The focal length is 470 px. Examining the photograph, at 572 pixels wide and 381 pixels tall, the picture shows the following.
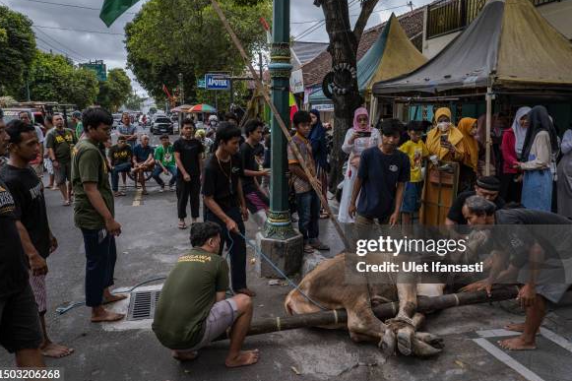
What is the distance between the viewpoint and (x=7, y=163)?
142 inches

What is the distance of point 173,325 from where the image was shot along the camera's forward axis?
3.25 meters

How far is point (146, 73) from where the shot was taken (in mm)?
41076

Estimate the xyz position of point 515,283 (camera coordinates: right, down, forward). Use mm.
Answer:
(2025, 817, 4092)

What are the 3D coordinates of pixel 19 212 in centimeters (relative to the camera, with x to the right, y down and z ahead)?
(-198, 16, 348)

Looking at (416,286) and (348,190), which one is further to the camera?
(348,190)

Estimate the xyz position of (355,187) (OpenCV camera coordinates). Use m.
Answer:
(0.75, -0.03, 4.96)

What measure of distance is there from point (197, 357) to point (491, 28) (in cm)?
623

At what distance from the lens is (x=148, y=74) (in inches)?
1618

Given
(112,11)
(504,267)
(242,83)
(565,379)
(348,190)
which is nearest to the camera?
(565,379)

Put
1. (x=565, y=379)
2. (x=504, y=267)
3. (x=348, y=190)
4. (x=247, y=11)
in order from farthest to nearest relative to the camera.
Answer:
1. (x=247, y=11)
2. (x=348, y=190)
3. (x=504, y=267)
4. (x=565, y=379)

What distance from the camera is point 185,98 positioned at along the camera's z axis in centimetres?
4253

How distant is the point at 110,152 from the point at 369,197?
793cm

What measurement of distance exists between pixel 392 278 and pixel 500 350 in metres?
1.08

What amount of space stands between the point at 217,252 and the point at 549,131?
16.2 feet

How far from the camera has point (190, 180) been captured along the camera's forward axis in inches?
291

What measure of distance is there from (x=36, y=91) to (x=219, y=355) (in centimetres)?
4266

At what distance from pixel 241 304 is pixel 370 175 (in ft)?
6.65

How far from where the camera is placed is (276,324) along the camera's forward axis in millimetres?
3790

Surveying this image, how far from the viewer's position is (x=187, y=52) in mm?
28966

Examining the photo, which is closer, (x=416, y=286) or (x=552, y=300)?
(x=552, y=300)

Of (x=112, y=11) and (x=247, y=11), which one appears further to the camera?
(x=247, y=11)

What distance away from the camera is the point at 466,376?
3.35 m
